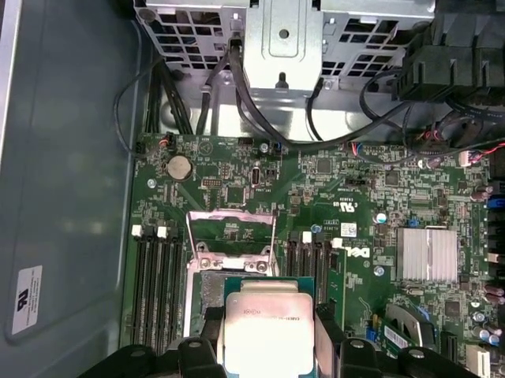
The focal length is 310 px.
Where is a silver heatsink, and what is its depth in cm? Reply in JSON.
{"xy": [428, 250], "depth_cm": 24.8}
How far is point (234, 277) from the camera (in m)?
0.155
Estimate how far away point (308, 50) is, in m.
0.192
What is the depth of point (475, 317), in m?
0.252
